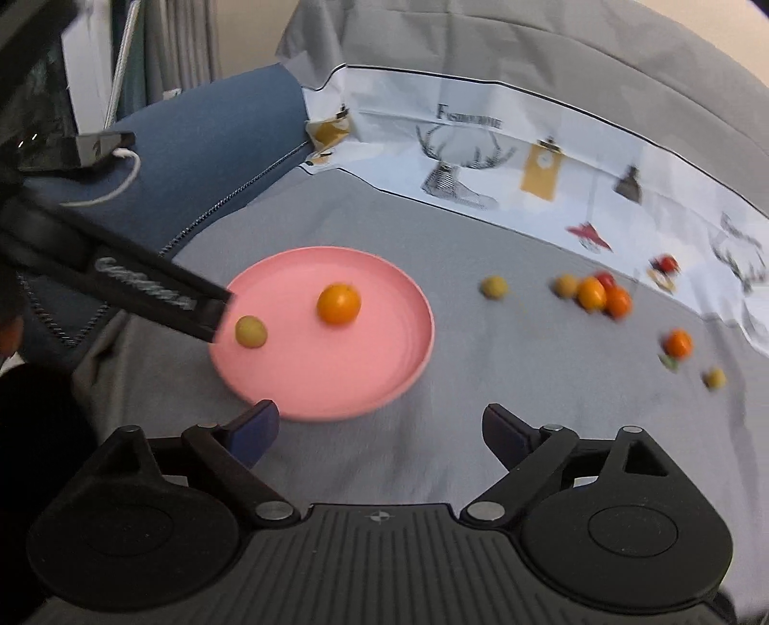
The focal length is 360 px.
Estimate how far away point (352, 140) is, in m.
0.611
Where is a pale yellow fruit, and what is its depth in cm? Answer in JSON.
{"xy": [492, 287], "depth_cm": 38.1}
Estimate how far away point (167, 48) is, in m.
0.542
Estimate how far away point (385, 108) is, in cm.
57.6
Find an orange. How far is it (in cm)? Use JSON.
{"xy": [340, 300], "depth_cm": 31.5}
